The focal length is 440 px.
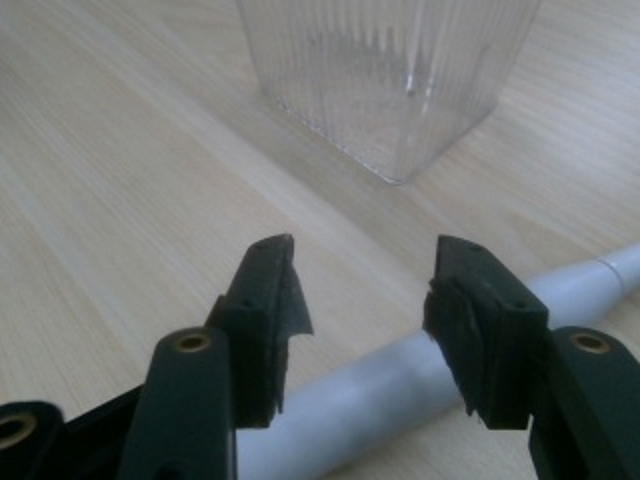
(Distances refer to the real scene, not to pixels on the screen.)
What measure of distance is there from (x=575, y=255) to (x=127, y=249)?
0.598 ft

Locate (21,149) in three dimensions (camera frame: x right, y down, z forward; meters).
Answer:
(-0.150, -0.046, 0.217)

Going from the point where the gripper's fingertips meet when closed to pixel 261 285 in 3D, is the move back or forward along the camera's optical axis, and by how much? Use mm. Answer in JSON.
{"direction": "back", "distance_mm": 32}

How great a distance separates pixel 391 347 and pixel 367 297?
3.1 cm

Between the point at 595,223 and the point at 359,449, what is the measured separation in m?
0.134

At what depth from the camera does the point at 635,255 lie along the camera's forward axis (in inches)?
6.45

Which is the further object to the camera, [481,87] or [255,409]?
[481,87]

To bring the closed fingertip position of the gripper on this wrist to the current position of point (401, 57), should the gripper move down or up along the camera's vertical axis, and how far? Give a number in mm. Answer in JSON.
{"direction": "up", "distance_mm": 64}

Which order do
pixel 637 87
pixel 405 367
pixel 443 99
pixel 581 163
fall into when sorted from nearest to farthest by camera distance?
pixel 405 367
pixel 443 99
pixel 581 163
pixel 637 87

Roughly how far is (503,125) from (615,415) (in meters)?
0.185

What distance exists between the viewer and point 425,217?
0.184 meters

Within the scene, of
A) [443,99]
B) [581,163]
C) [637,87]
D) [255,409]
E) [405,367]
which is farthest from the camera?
[637,87]

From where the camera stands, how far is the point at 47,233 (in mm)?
188

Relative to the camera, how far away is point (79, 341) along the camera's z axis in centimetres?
16.1

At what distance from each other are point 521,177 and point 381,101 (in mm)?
79

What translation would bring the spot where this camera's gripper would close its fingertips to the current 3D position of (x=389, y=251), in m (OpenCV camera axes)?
(0.018, -0.002, 0.064)

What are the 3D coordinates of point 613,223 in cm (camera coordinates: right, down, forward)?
(12.2, -0.7, 17.9)

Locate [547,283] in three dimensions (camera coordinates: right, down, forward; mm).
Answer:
(80, 15, 151)

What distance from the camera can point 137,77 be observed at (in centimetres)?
24.4

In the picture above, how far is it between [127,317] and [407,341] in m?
0.105

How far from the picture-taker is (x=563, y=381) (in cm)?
6.1

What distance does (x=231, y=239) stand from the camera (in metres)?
0.182

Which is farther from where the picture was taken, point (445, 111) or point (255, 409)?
point (445, 111)

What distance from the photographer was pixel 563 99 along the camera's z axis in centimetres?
22.0

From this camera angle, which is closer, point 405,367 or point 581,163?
point 405,367

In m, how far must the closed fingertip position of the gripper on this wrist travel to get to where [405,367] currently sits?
0.043

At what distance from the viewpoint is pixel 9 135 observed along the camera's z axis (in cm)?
22.3
